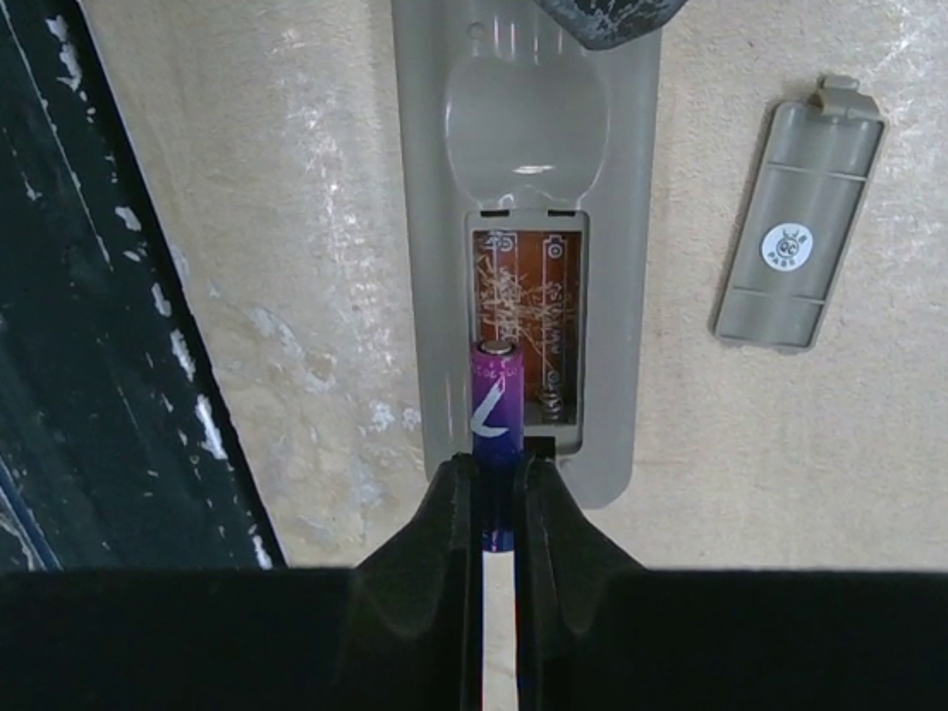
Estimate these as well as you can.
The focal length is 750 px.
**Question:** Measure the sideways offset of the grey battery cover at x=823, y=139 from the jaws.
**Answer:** 6.7 centimetres to the right, more or less.

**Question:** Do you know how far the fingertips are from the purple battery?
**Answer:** Roughly 0.9 centimetres.

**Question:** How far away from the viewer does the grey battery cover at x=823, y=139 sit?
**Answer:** The camera is 15.5 centimetres from the grey battery cover at x=823, y=139.

